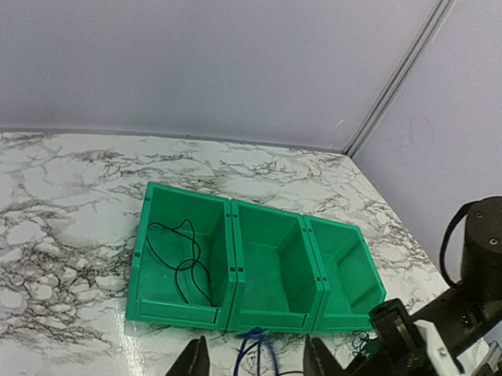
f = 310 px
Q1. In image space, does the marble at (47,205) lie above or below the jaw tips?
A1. The marble at (47,205) appears above the jaw tips in the shot.

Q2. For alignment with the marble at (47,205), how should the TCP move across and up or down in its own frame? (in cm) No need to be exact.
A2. It's 31 cm to the left and 10 cm down.

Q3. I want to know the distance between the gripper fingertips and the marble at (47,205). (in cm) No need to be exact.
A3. Around 44 cm, I'd say.

